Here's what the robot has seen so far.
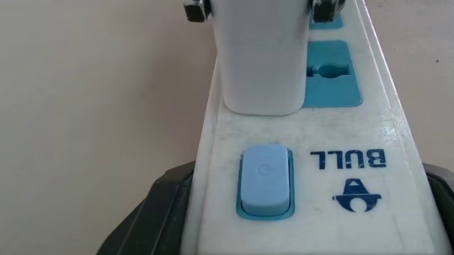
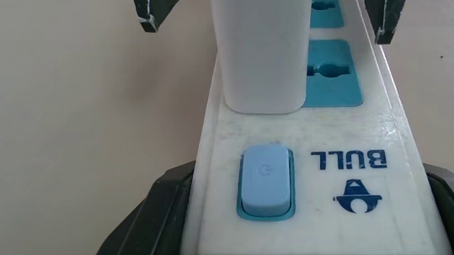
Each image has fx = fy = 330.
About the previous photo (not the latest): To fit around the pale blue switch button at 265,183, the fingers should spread 1.1cm.
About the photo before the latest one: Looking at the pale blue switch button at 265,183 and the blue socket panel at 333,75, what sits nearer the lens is the pale blue switch button.
